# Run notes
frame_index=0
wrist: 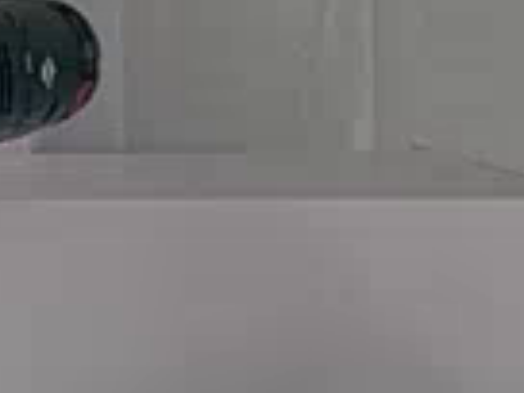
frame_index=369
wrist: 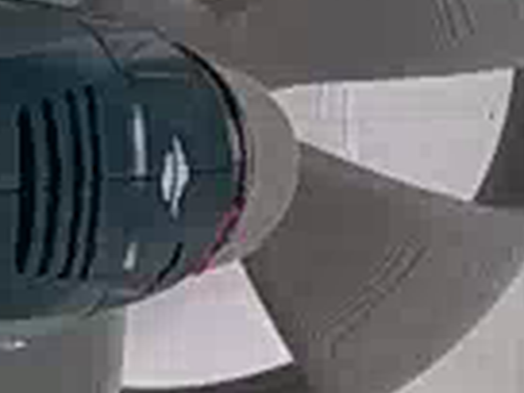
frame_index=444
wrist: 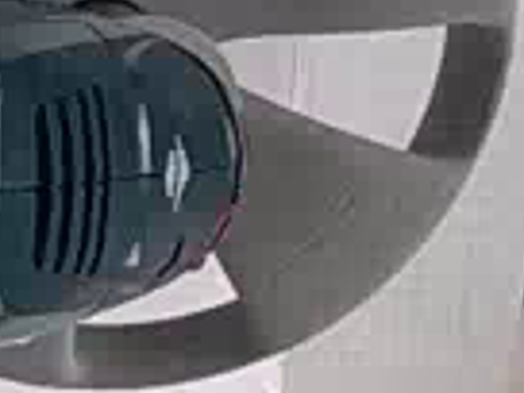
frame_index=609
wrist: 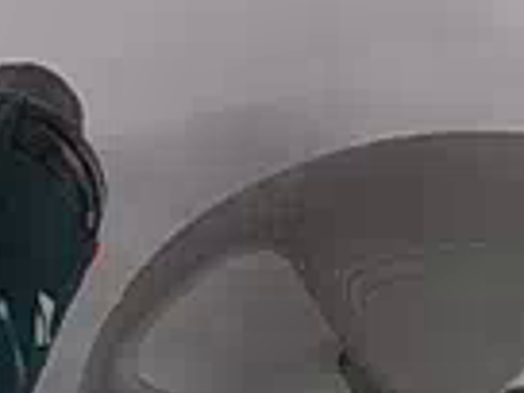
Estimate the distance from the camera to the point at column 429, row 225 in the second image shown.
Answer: 0.303 metres.
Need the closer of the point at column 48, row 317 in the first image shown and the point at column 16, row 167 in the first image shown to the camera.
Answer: The point at column 48, row 317 in the first image shown.
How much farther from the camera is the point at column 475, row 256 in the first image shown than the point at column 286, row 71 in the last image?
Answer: 0.076 metres.
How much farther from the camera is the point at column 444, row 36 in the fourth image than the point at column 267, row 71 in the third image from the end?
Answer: 0.060 metres.
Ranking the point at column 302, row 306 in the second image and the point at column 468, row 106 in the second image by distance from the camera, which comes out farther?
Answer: The point at column 468, row 106 in the second image.
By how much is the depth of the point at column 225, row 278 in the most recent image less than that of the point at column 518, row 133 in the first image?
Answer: 0.616 metres.
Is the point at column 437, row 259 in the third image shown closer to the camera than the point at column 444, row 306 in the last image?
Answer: Nope.
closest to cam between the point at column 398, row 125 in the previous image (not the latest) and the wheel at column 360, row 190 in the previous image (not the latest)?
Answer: The wheel at column 360, row 190 in the previous image (not the latest).
